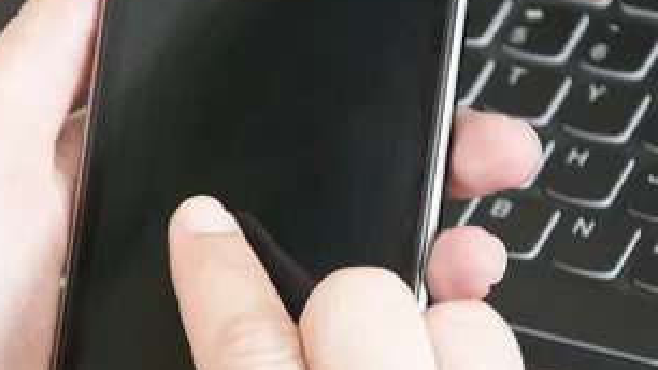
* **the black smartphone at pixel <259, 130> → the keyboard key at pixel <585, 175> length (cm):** 6.7
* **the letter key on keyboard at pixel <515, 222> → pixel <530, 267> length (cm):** 1.0
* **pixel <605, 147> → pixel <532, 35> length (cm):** 3.0
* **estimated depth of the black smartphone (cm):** 38.6
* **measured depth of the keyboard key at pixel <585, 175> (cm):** 41.1
